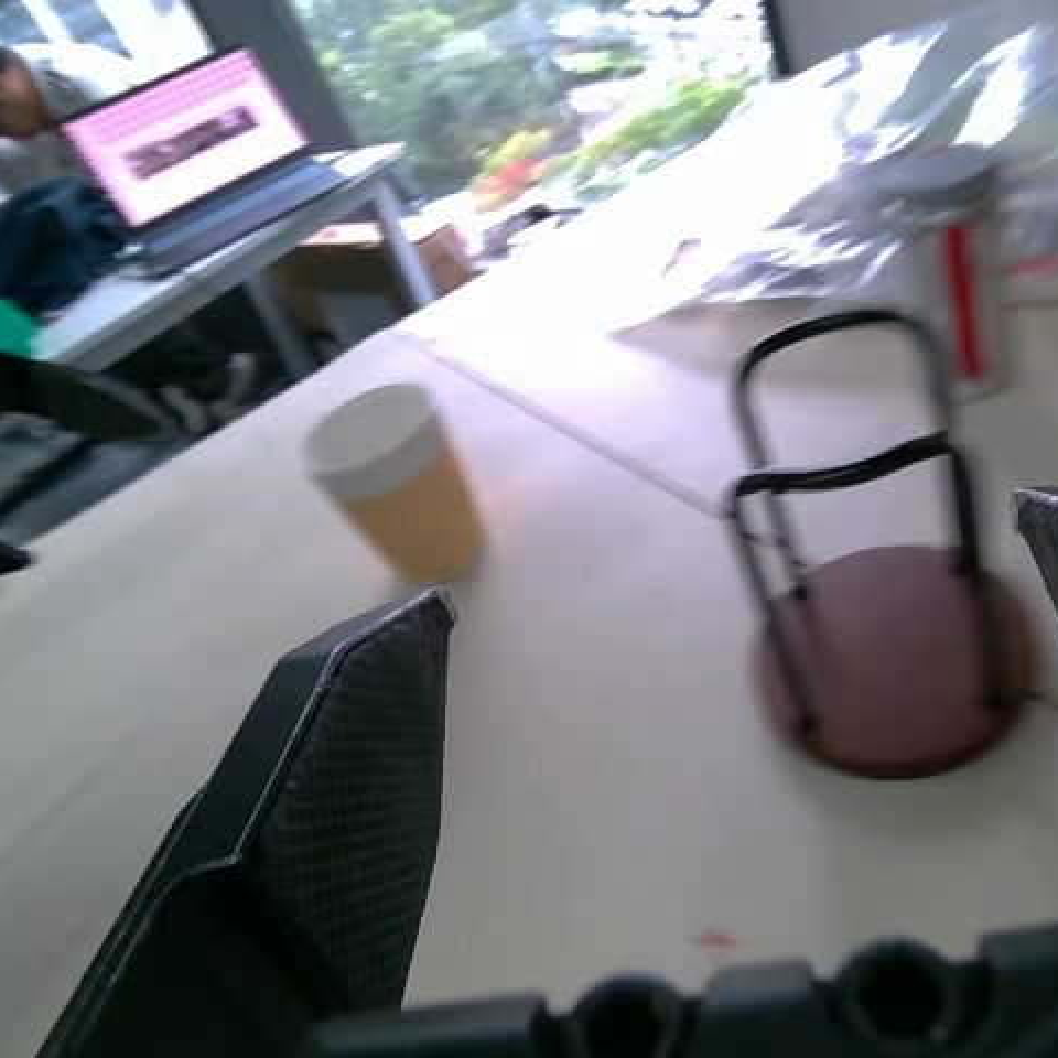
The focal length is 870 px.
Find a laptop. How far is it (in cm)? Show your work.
Pixel: (197, 153)
Edges: (113, 201), (285, 108)
Span in the image = √((285 − 113)² + (201 − 108)²) = 196 px
Real span ≈ 33.0 cm
Distance = focal length × real span ÷ span in the image = 870 × 33.0 ÷ 196 = 146.5 cm
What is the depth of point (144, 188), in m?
1.454
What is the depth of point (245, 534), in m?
0.501
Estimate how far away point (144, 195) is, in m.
1.457
